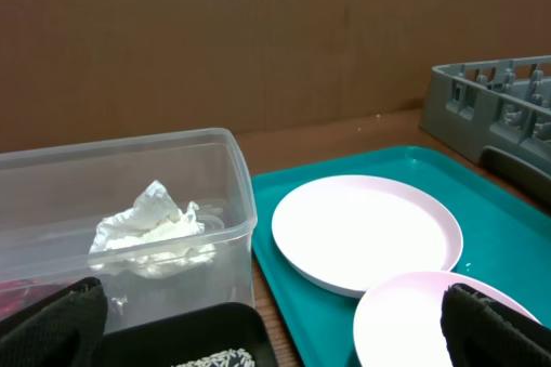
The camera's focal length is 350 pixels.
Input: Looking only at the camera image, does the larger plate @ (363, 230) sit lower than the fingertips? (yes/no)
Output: no
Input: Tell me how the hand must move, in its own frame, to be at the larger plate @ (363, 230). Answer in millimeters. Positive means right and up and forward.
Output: [92, -145, 237]
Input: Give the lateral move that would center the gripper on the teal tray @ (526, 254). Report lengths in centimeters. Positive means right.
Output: 24.1
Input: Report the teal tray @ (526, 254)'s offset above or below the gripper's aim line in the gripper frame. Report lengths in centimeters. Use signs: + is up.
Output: -14.6
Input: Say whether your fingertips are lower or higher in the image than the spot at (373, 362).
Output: higher
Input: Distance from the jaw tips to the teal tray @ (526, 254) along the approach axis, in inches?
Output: 7.7
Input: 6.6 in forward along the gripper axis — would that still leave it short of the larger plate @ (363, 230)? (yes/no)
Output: yes
